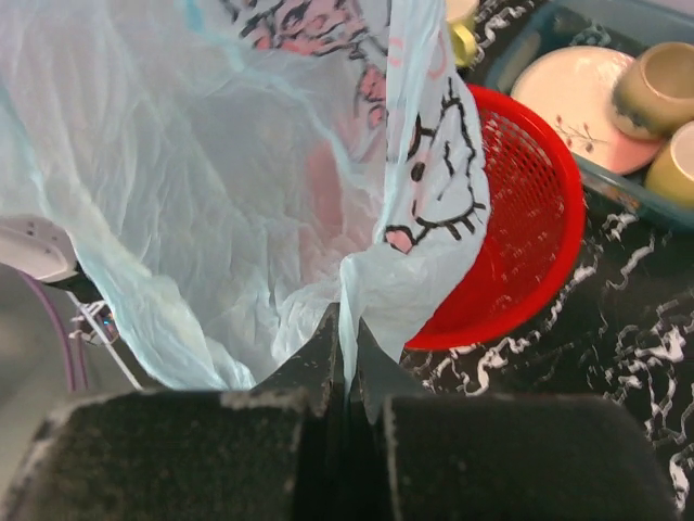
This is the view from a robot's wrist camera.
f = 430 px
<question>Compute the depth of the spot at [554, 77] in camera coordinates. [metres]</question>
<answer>approx. 0.607 m</answer>
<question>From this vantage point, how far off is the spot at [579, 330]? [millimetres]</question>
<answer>approx. 517 mm</answer>
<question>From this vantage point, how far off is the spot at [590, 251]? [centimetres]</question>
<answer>approx. 54.4 cm</answer>
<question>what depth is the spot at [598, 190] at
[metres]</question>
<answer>approx. 0.539 m</answer>
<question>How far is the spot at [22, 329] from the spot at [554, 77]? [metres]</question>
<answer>approx. 0.909 m</answer>
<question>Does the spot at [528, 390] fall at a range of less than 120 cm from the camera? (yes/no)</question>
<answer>yes</answer>
